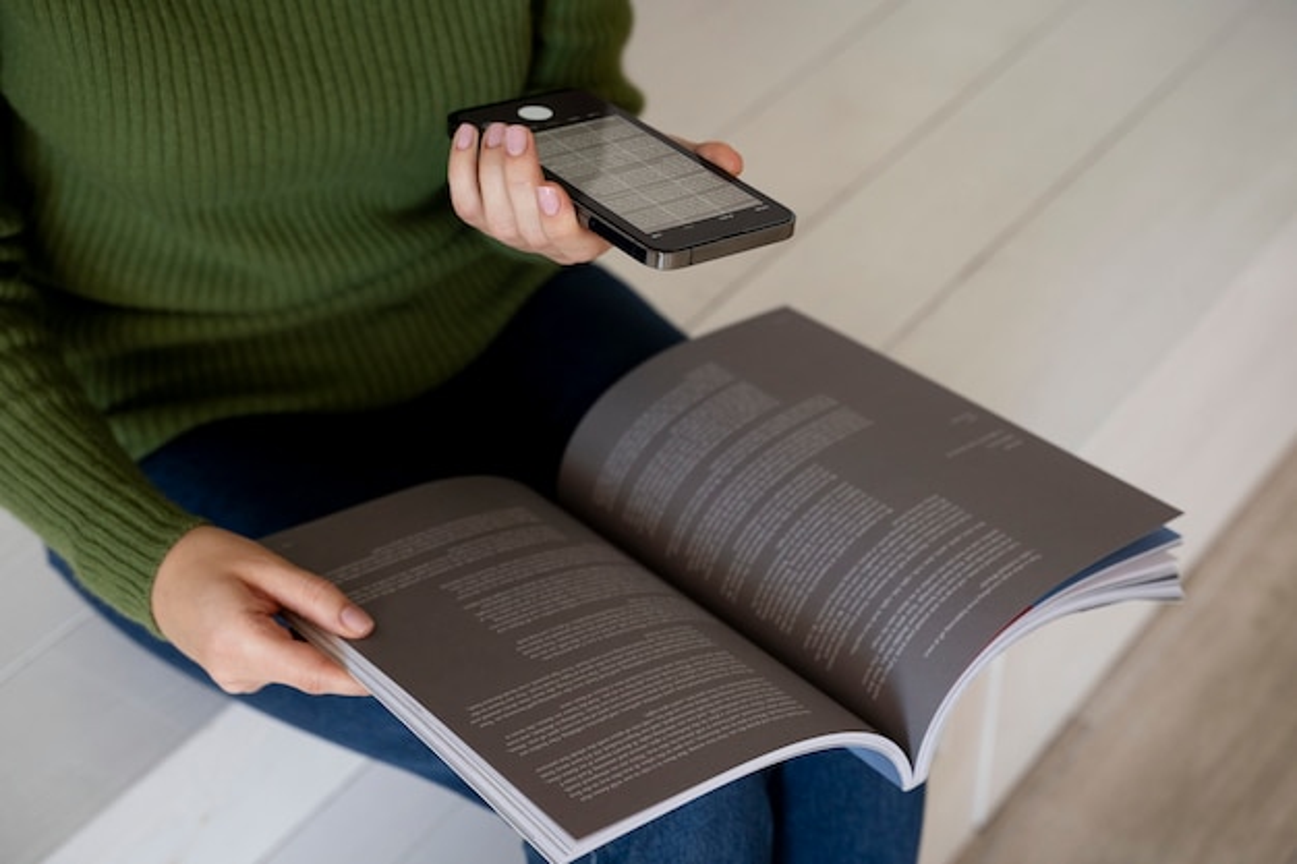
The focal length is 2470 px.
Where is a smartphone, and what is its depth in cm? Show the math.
Position in the image: (637, 181)
Endpoints: (463, 110), (782, 239)
Size in the image = √((782 − 463)² + (239 − 110)²) = 344 px
True size ≈ 11.3 cm
Depth = focal length × true size / size in the image = 2470 × 11.3 / 344 = 81.1 cm
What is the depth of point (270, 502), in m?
0.879
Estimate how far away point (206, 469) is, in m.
0.895
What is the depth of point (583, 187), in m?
0.806
